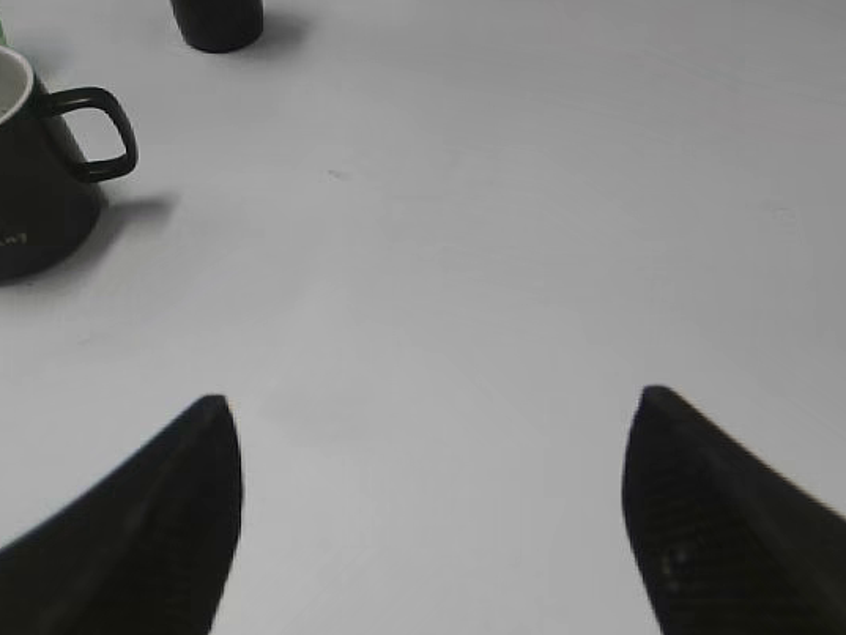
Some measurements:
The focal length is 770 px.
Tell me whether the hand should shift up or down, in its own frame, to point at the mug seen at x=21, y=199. Down.
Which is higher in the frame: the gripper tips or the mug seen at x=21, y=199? The mug seen at x=21, y=199.
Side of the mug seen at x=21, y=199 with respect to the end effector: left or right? Left.
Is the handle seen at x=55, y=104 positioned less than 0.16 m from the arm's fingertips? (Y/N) N.
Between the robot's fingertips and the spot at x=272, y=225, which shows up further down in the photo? The robot's fingertips.
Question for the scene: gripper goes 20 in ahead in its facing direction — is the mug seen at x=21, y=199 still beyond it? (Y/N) N.
